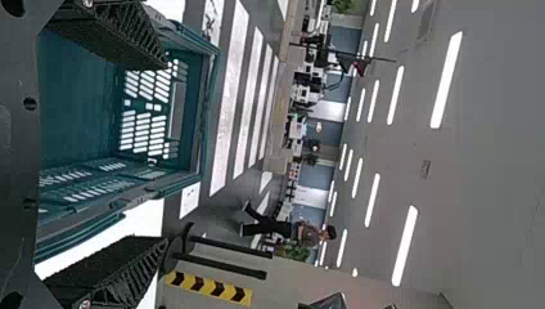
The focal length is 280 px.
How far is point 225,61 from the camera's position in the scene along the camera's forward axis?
9.790 feet

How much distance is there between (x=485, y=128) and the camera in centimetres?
272.5

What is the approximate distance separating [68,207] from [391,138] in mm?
6287

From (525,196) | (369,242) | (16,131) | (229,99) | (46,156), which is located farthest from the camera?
(369,242)

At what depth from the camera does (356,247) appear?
273.22 inches

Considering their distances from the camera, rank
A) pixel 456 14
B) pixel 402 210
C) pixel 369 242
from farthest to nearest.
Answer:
1. pixel 369 242
2. pixel 402 210
3. pixel 456 14

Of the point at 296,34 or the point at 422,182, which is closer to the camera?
the point at 422,182

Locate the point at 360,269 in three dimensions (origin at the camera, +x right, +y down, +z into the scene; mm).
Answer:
(1953, 2590, 6167)

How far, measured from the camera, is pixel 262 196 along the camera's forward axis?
25.671 ft

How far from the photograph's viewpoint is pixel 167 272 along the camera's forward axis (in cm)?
247.9

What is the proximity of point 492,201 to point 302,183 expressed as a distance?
38.423 ft

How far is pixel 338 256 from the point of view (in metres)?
8.948

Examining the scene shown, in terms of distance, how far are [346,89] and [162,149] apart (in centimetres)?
1376.8

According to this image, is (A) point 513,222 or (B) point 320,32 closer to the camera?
(A) point 513,222

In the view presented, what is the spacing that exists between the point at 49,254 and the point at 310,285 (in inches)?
113.45

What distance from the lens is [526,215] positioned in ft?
6.678

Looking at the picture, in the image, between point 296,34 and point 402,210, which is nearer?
point 402,210

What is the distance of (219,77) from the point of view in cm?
291.4

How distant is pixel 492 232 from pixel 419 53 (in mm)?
3783

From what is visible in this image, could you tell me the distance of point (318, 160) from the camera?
1385.9 centimetres

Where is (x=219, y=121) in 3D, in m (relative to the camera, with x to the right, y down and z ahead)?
(-0.604, -0.356, 3.156)

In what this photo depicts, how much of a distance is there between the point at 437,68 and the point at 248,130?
306.0 centimetres

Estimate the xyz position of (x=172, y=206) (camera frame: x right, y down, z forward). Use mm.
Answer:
(-859, 460, 2396)
